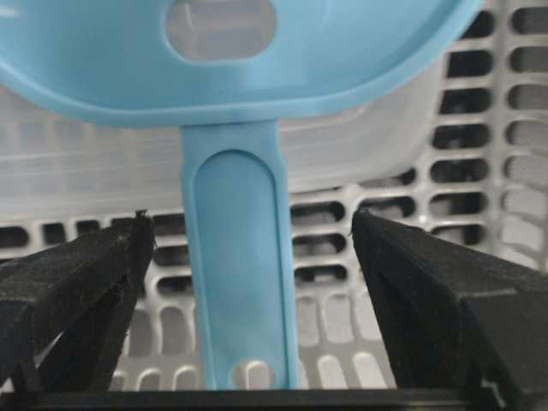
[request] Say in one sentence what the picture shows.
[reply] A blue object with a wide curved top and a long narrow part lies between two black gripper fingers, above a light-coloured surface full of slots.
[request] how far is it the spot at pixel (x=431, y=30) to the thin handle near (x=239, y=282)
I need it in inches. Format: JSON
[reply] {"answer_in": 2.9}
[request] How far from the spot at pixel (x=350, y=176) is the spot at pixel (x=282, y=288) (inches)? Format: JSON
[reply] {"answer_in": 1.3}
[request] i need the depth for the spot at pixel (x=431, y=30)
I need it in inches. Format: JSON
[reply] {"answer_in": 4.6}
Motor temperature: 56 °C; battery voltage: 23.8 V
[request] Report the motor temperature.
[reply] The motor temperature is 56 °C.
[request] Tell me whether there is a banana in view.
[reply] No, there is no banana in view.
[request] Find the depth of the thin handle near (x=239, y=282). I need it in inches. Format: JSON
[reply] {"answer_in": 5.4}
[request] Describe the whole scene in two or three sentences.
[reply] A light blue object with a broad curved end and a straight handle-like part is seen close up, with black gripper fingers on either side of it. Behind it is a cloudy, see-through plastic item. Underneath is a pale surface covered in rounded slots, like that of a plastic basket.
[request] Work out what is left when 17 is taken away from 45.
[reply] 28
